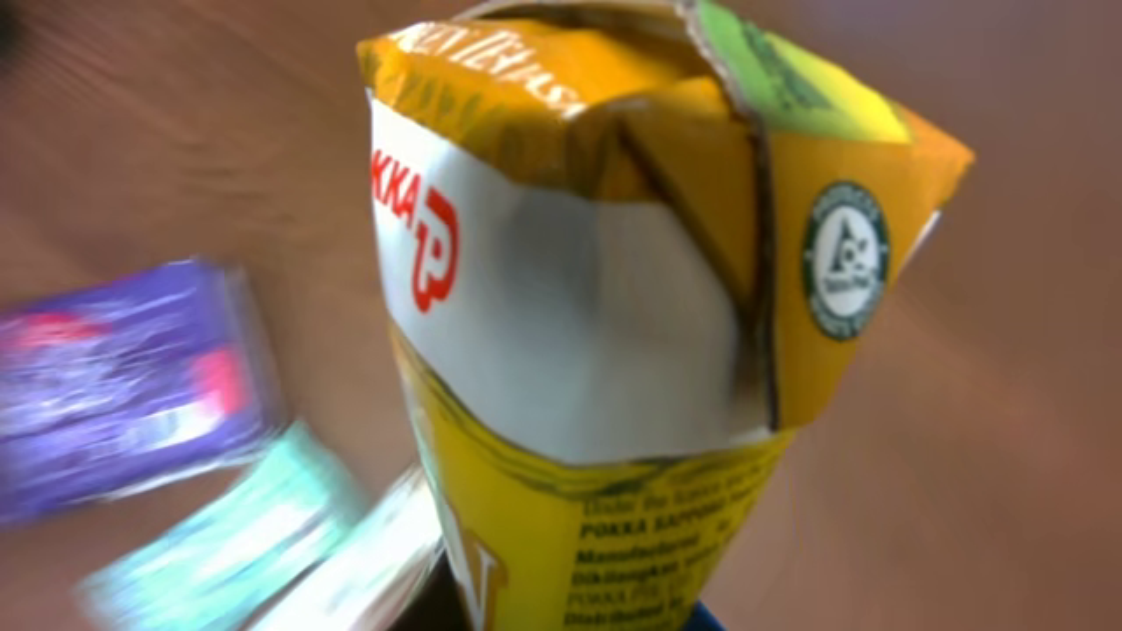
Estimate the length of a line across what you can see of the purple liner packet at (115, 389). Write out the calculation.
Actual span ≈ 12.4 cm
Endpoints: (87, 289), (144, 488)
Span in the image = sqrt((144 - 87)^2 + (488 - 289)^2) = 207 px
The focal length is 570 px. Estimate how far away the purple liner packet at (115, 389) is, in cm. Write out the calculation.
Distance = focal length * actual span / span in the image = 570 * 12.4 / 207 = 34.1 cm
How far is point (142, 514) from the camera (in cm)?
35.8
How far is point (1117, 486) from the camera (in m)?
0.399
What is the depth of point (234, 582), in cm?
32.5
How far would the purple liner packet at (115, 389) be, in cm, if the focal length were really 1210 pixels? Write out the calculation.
Distance = focal length * actual span / span in the image = 1210 * 12.4 / 207 = 72.5 cm
